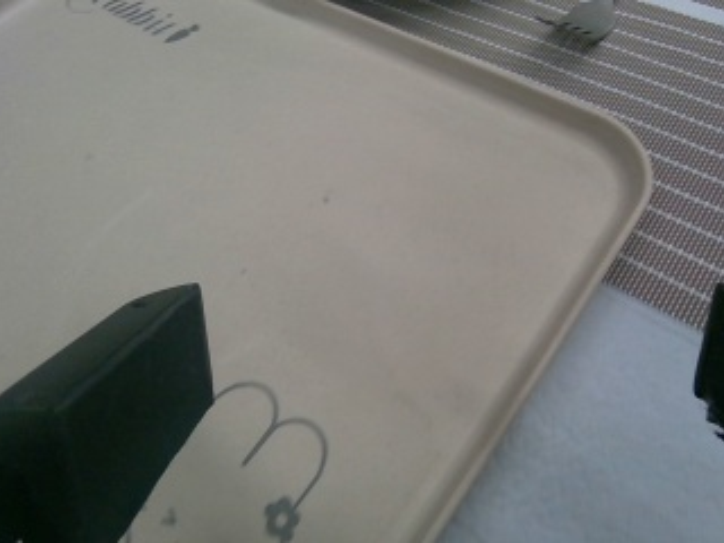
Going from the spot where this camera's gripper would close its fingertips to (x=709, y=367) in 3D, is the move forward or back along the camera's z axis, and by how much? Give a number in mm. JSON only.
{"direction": "back", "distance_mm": 27}

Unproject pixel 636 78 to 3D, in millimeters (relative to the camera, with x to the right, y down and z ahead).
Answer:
(124, -87, 210)

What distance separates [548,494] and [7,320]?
0.214m

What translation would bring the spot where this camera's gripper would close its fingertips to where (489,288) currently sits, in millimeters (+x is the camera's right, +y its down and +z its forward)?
(27, 0, 64)

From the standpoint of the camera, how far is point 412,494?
5.89 inches

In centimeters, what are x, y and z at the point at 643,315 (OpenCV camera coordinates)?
(9.8, 1.5, 16.2)

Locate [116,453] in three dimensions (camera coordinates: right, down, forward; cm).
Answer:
(-3.2, 2.4, 6.7)

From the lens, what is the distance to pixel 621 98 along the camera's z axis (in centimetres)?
20.6

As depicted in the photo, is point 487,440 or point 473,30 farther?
point 473,30

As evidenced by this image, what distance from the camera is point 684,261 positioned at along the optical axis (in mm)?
168

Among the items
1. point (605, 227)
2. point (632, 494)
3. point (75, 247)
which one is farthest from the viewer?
point (75, 247)

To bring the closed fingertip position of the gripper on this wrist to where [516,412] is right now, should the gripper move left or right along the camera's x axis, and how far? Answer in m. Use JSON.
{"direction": "right", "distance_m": 0.031}

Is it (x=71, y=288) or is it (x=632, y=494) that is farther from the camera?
(x=71, y=288)

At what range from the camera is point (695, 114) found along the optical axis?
0.196 metres

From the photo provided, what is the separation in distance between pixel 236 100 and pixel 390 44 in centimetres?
8.0

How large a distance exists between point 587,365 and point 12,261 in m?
0.237

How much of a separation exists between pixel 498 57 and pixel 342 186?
0.102 m

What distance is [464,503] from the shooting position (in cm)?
14.7

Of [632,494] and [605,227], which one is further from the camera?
[605,227]

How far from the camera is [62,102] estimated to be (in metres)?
0.269

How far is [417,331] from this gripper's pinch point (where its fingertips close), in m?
0.064

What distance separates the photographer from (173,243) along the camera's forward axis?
212 mm

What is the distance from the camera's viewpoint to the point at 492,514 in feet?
0.474

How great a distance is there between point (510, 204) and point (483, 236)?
18 millimetres

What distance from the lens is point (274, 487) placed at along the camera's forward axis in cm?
15.9

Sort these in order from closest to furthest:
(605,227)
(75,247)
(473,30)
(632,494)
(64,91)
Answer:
1. (632,494)
2. (605,227)
3. (75,247)
4. (473,30)
5. (64,91)

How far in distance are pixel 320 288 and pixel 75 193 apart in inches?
5.16
